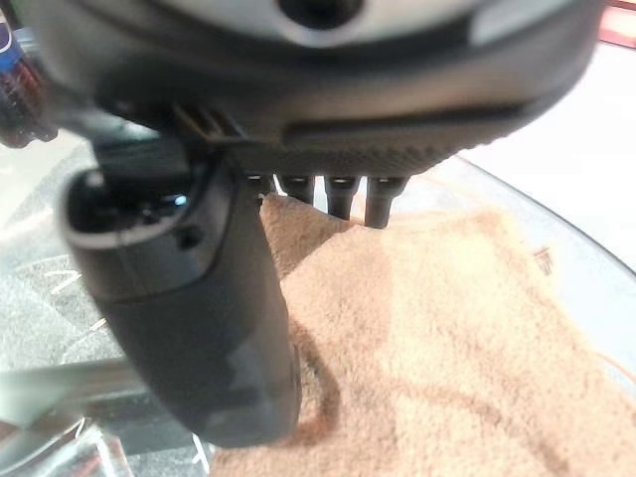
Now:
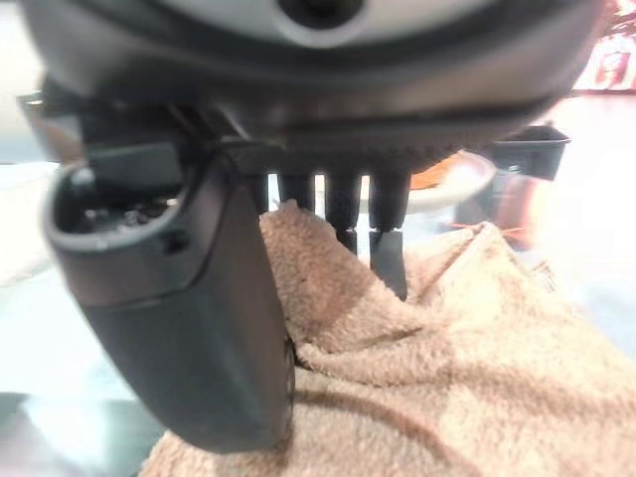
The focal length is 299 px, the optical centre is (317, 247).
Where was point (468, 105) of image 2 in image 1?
on the gripper
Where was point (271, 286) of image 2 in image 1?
moved
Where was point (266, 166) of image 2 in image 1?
on the gripper
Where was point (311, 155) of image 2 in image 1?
on the gripper
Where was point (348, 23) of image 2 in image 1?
on the gripper
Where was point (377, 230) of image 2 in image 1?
moved
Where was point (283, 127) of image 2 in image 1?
on the gripper
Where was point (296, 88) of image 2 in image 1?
on the gripper
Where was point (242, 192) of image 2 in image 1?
on the gripper
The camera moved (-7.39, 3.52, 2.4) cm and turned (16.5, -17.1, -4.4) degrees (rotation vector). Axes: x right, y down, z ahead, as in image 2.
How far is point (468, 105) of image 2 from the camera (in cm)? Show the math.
In image 1: it moves with the camera, so can't triangulate
Depth ≈ 5.2 cm
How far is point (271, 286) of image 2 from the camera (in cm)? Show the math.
In image 1: it moved, so can't triangulate
Depth ≈ 7.8 cm
